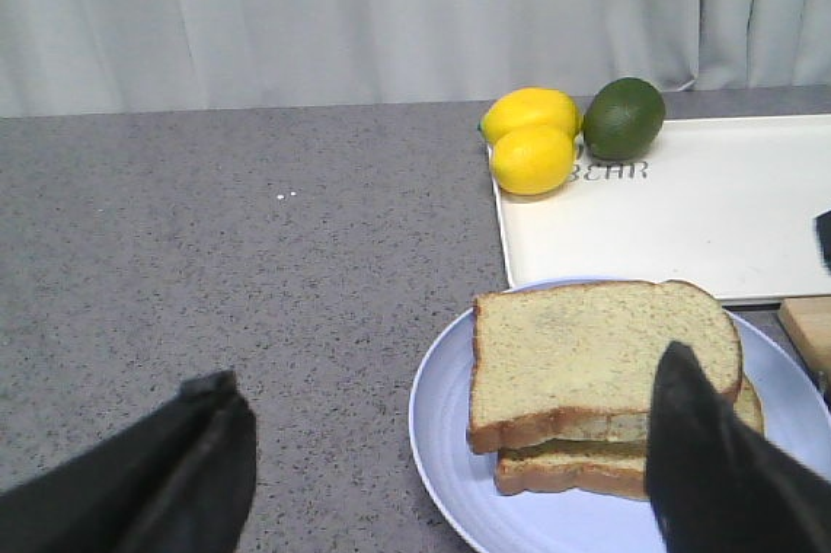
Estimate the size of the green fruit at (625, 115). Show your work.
Real span: about 7.8 cm
Opposite edges: (600, 159), (645, 81)
Apparent span = sqrt((645 - 600)^2 + (159 - 81)^2) = 90 px
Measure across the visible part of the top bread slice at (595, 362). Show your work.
Real span: about 14.0 cm
Opposite edges: (472, 373), (739, 350)
Apparent span = sqrt((739 - 472)^2 + (373 - 350)^2) = 268 px
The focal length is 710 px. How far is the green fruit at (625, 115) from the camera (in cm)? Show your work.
Depth = focal length * real span / apparent span = 710 * 7.8 / 90 = 61.5 cm
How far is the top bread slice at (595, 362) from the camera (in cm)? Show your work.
Depth = focal length * real span / apparent span = 710 * 14.0 / 268 = 37.1 cm
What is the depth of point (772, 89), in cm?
77.8
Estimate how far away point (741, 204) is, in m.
0.592
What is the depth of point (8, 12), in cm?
68.2
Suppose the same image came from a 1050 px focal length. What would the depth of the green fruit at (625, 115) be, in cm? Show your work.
Depth = focal length * real span / apparent span = 1050 * 7.8 / 90 = 91.0 cm
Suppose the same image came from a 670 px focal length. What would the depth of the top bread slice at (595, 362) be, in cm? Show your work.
Depth = focal length * real span / apparent span = 670 * 14.0 / 268 = 35.0 cm
